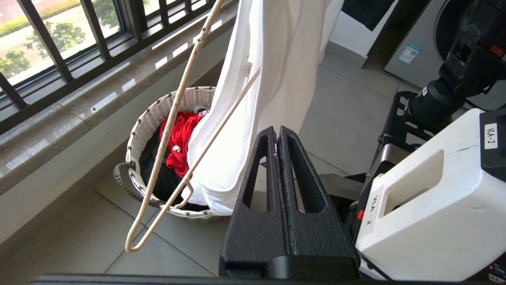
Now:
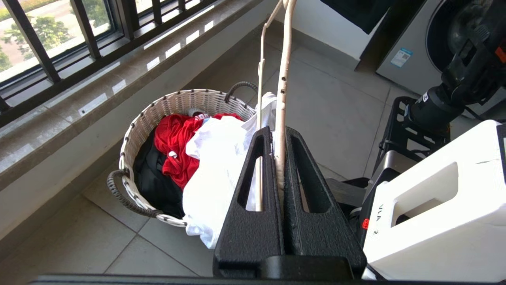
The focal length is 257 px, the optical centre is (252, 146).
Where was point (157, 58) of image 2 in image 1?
[165, 58]
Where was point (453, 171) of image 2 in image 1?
[440, 161]
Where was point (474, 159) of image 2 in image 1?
[457, 147]
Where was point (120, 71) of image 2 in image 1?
[129, 70]
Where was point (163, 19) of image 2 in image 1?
[170, 21]
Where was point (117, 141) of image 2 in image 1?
[127, 138]
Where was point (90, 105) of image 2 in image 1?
[100, 103]
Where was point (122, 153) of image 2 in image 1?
[129, 147]
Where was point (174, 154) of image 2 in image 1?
[177, 148]
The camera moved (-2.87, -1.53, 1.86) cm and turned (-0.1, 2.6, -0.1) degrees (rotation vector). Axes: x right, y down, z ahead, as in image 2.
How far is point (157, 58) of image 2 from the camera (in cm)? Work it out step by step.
Same point in image 1: (165, 58)
Lens distortion: small
With the camera's turn undone = (165, 58) rotated by (0.1, -2.6, 0.1) degrees = (152, 56)
Parallax in x = 152 - 157 = -5 px, too small to triangulate
Depth by eye ~ 86.6 cm
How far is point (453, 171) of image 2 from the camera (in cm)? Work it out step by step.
Same point in image 1: (440, 161)
Lens distortion: small
With the camera's turn undone = (440, 161) rotated by (0.1, -2.6, 0.1) degrees = (423, 160)
Parallax in x = 423 - 453 = -30 px
Pixels from centre = 423 - 252 = 171 px
Depth = (focal length * move right - pixels from centre * move ahead) / parallax = (257 * (-2.87) - 171 * 1.86) / (-30) = (-737.59 - 318.06) / (-30) = -1055.65 / (-30) = 35.2 cm
